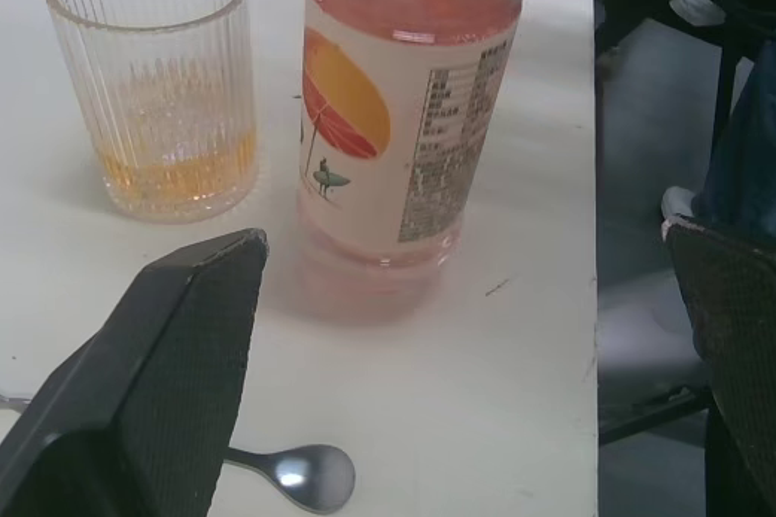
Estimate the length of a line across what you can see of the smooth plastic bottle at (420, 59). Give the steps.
True size ≈ 5.6 cm
Endpoints: (305, 57), (503, 62)
Apparent size = √((503 − 305)² + (62 − 57)²) = 198 px
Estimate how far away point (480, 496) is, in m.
0.19
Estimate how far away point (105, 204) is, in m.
0.25
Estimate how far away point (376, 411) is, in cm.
20.5
